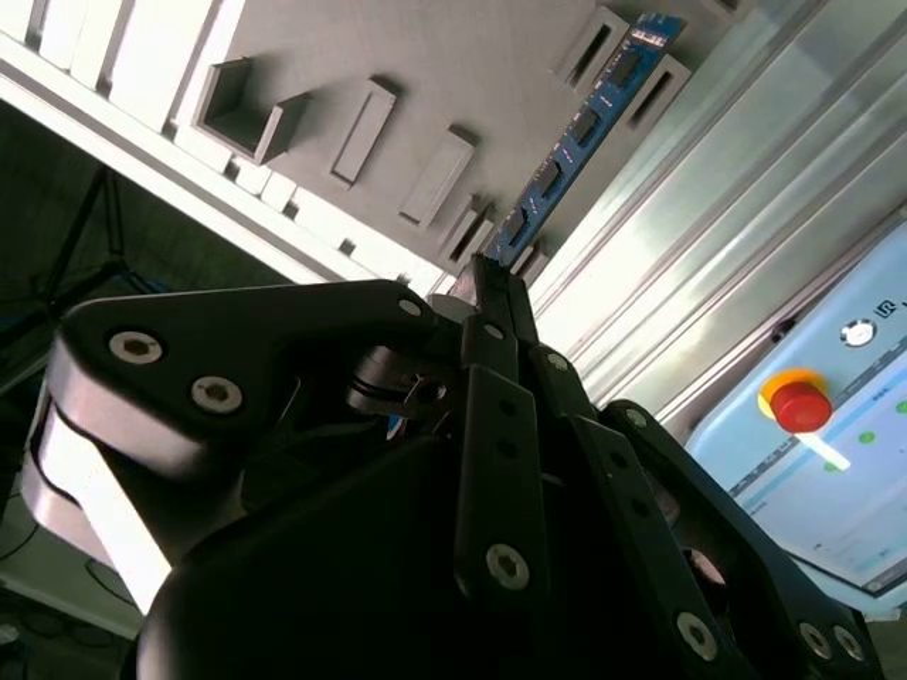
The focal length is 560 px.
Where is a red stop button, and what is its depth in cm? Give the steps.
Position in the image: (801, 410)
Opposite edges: (789, 384), (813, 431)
Apparent span = √((813 − 789)² + (431 − 384)²) = 53 px
Physical span ≈ 2.9 cm
Distance from the camera = focal length × physical span / apparent span = 560 × 2.9 / 53 = 30.6 cm
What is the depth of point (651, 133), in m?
0.294
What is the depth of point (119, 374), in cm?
6.7
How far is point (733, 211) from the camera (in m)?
0.311
